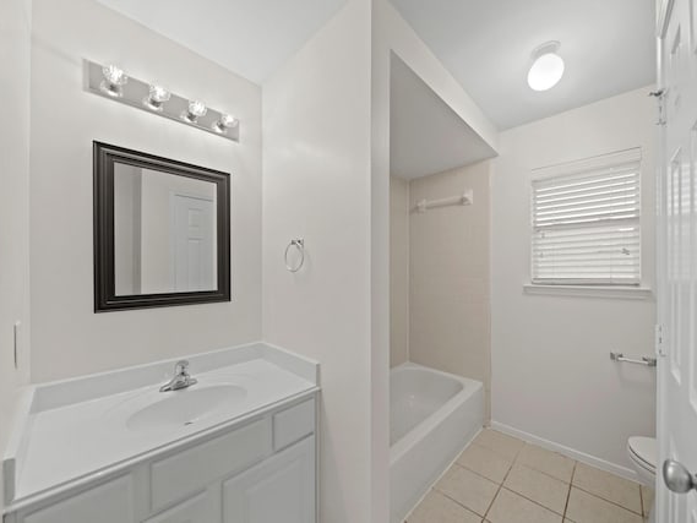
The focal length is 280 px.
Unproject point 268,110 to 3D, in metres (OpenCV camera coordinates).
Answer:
(-0.51, -0.96, 1.75)

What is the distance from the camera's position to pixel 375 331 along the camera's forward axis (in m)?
1.18

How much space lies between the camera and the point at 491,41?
56.3 inches

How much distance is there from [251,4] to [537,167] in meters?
2.14

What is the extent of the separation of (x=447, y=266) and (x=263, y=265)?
1.75m

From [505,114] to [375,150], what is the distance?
1.55 m

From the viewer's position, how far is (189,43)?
4.81 feet

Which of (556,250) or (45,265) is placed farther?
(556,250)

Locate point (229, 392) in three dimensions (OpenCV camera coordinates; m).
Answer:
(-0.61, 0.67, 1.41)

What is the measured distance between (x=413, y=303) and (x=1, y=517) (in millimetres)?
2796

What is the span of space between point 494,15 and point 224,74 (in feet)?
4.79

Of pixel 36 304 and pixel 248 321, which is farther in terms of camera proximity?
pixel 248 321

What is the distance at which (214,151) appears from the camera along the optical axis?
160 cm

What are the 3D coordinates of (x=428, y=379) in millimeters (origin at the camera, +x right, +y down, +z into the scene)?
(777, 1151, 2706)

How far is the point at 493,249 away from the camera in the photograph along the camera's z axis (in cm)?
238

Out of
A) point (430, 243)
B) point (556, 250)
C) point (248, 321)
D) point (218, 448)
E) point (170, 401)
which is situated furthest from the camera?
point (430, 243)

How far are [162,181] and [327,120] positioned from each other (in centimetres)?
91

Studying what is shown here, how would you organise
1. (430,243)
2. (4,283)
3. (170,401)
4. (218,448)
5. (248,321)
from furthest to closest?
(430,243)
(248,321)
(170,401)
(218,448)
(4,283)

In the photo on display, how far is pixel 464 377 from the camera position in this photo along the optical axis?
2.53m

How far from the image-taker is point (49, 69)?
1.12 m

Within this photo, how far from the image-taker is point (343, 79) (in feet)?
4.14

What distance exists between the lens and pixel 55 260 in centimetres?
113

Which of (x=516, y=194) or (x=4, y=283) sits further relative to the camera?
(x=516, y=194)
